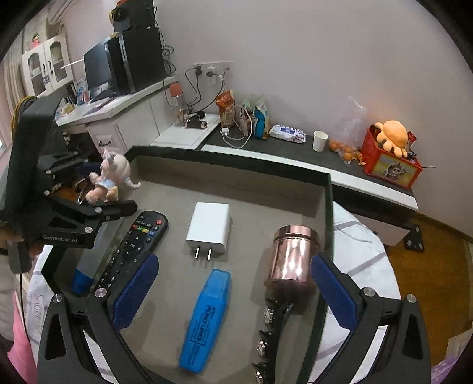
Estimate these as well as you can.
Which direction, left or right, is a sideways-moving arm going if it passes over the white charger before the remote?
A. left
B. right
A
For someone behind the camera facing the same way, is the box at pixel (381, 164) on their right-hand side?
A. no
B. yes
B
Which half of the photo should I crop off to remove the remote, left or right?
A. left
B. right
A
